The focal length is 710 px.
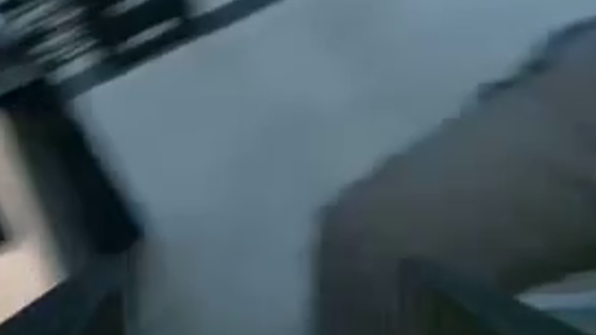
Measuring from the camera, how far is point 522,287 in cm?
62.3

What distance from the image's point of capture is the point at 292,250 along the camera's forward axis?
53.52 inches

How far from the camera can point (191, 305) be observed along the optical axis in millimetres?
1310

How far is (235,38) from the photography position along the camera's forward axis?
173.2cm

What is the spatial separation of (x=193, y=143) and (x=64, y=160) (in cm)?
107.3

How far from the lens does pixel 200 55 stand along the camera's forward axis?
1.710 meters

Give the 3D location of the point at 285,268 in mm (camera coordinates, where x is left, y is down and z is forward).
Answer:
(27, 188, 1337)

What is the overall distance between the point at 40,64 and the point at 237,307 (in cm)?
87.0

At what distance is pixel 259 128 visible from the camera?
1549 millimetres

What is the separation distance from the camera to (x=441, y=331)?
9.3 centimetres

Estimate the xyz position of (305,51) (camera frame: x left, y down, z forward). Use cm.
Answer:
(-1.2, -27.1, 167.3)

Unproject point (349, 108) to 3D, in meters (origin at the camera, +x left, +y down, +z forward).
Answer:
(-0.104, -0.127, 1.557)

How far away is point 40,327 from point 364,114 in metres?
1.478

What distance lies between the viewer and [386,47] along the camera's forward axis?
1.653 meters

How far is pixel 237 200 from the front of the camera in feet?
4.732
